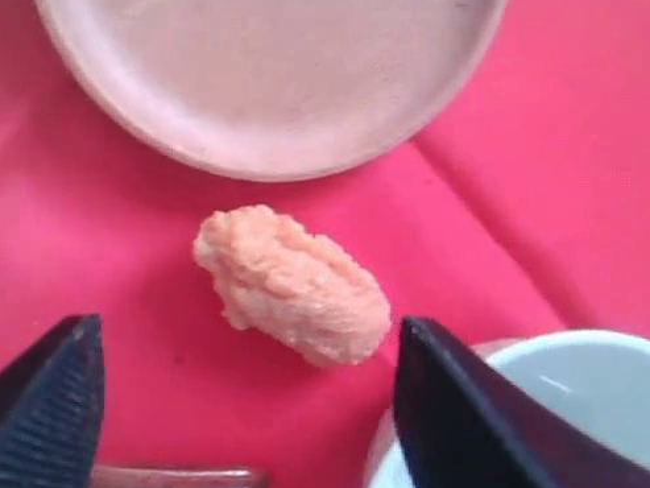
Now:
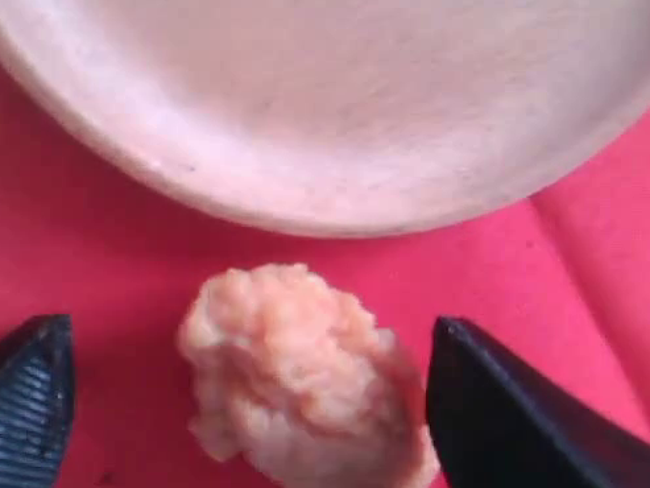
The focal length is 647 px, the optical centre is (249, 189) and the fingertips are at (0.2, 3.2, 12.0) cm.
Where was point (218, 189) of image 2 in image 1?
[217, 159]
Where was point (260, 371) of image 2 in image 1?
[236, 265]
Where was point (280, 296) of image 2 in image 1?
[240, 220]
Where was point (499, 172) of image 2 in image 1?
[382, 131]
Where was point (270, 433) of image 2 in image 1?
[252, 301]
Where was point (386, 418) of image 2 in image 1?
[322, 284]
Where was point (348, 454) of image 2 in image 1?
[300, 308]
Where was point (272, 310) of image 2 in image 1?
[234, 229]
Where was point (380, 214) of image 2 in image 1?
[313, 164]
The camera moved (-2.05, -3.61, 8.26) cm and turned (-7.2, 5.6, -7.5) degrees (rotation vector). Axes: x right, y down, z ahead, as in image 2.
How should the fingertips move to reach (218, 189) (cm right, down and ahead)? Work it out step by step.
In image 1: (217, 159)
Lens distortion: small
Without the rotation = (217, 159) rotated by (7.2, -5.6, 7.5) degrees = (162, 68)
Shift in y = 68 - 189 = -121 px
Pixels from centre = 68 - 189 = -121 px
Depth = (focal length × move down - pixels from centre × move ahead) / shift = (647 × (-3.61) - (-121) × 8.26) / (-121) = (-2335.67 - (-999.46)) / (-121) = -1336.21 / (-121) = 11.0 cm
Right of the camera = (x - centre x) × depth / focal length = (218 - 249) × 11.0 / 647 = -0.5 cm
Down from the camera = (y - centre y) × depth / focal length = (189 - 189) × 11.0 / 647 = 0.0 cm
From the fingertips = (right, down, depth) - fingertips = (-0.5, 0.0, 11.0) - (0.2, 3.2, 12.0) = (-0.7, -3.2, -1.0) cm
Between the fingers? no
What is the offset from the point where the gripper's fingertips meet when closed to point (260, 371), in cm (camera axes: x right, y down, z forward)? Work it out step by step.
In image 1: (236, 265)
Lens distortion: small
Without the rotation = (236, 265) rotated by (7.2, -5.6, 7.5) degrees = (168, 177)
Shift in y = 177 - 371 = -194 px
Pixels from centre = 177 - 189 = -12 px
Depth = (focal length × move down - pixels from centre × move ahead) / shift = (647 × (-3.61) - (-12) × 8.26) / (-194) = (-2335.67 - (-99.12)) / (-194) = -2236.55 / (-194) = 11.5 cm
Right of the camera = (x - centre x) × depth / focal length = (260 - 249) × 11.5 / 647 = 0.2 cm
Down from the camera = (y - centre y) × depth / focal length = (371 - 189) × 11.5 / 647 = 3.2 cm
From the fingertips = (right, down, depth) - fingertips = (0.2, 3.2, 11.5) - (0.2, 3.2, 12.0) = (0.0, 0.0, -0.5) cm
Between the fingers? yes
